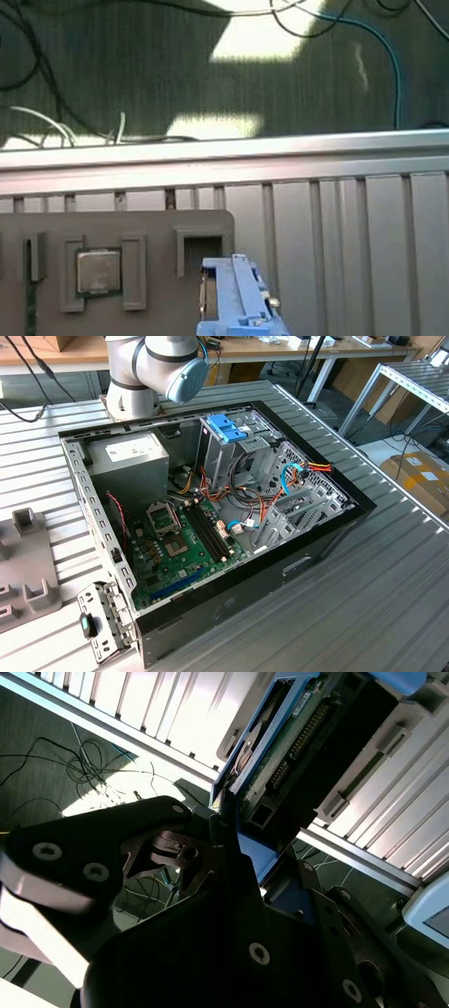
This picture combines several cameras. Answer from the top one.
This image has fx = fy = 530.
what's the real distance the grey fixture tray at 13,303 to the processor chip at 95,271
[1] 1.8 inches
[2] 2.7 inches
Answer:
2
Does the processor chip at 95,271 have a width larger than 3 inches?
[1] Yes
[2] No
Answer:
2
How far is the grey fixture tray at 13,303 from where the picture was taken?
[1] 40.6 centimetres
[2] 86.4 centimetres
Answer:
1
